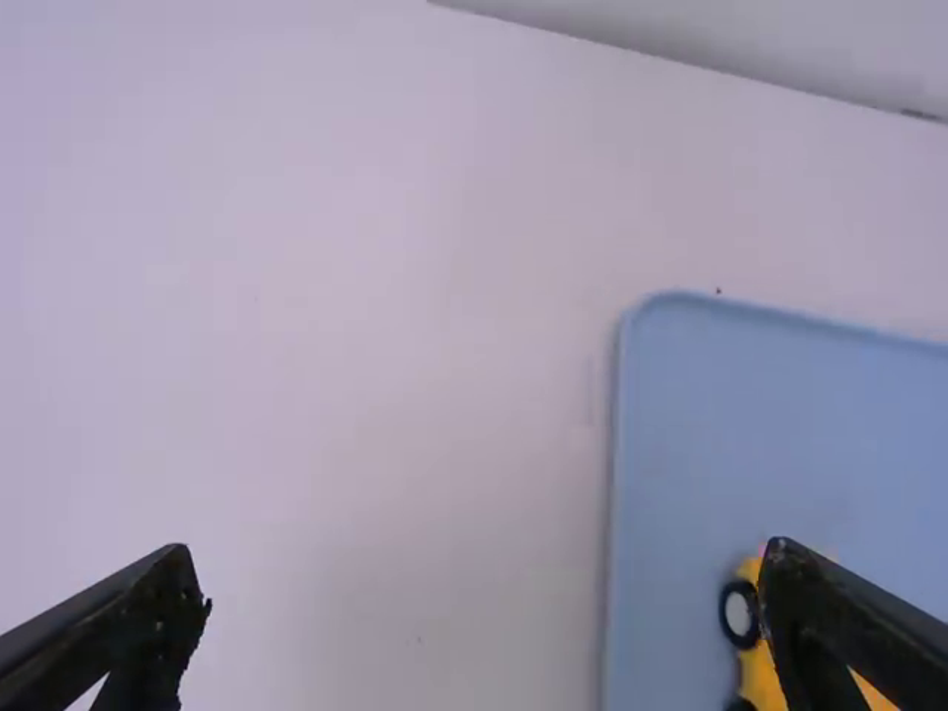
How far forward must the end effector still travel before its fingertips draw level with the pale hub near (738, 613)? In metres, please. roughly 0.113 m
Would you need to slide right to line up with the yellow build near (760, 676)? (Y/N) Y
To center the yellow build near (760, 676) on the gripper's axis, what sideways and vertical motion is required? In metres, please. 0.117 m right, 0.149 m down
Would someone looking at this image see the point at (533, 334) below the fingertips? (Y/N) N
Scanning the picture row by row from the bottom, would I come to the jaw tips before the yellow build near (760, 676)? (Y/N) N
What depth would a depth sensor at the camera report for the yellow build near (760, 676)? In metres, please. roughly 0.239 m
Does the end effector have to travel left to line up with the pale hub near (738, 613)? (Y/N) N
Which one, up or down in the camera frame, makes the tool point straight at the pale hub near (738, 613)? down
